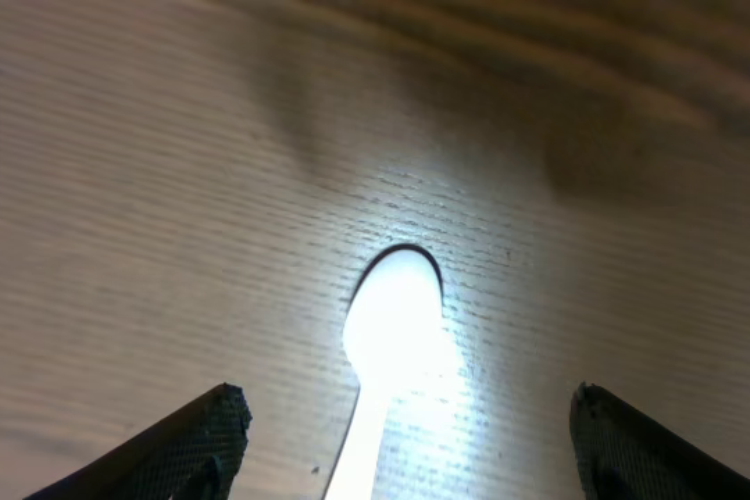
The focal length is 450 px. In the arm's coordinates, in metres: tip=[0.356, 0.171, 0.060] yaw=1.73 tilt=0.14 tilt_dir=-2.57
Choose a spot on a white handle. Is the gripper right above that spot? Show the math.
White handle: at (359, 470)
Spot straight below the gripper: (412, 286)
Offset right in the picture ≈ -0.021 m
Offset up in the picture ≈ -0.089 m
Picture right, in the arm's axes = (cos(yaw), sin(yaw)) = (cos(1.73), sin(1.73)) = (-0.159, 0.987)
Picture up, in the arm's axes = (-sin(yaw), cos(yaw)) = (-0.987, -0.159)
Move = offset right · picture right + offset up · picture up = -0.021 · (-0.159, 0.987) + (-0.089) · (-0.987, -0.159) = (0.091, -0.007) m
Target = tip + move = (0.356, 0.171) + (0.091, -0.007) = (0.447, 0.164) m
Distance to move = √(0.091² + (-0.007)²) = 0.091 m
Lined up (within 0.02 m)? 0.091 ≥ 0.02, so no
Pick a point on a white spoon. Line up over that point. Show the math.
White spoon: at (395, 313)
Spot straight below the gripper: (412, 286)
Offset right in the picture ≈ -0.006 m
Offset up in the picture ≈ -0.011 m
Picture right, in the arm's axes = (cos(yaw), sin(yaw)) = (cos(1.73), sin(1.73)) = (-0.159, 0.987)
Picture up, in the arm's axes = (-sin(yaw), cos(yaw)) = (-0.987, -0.159)
Move = offset right · picture right + offset up · picture up = -0.006 · (-0.159, 0.987) + (-0.011) · (-0.987, -0.159) = (0.012, -0.004) m
Target = tip + move = (0.356, 0.171) + (0.012, -0.004) = (0.368, 0.167) m
Distance to move = √(0.012² + (-0.004)²) = 0.013 m
Lined up already (within 0.02 m)? 0.013 < 0.02, so yes
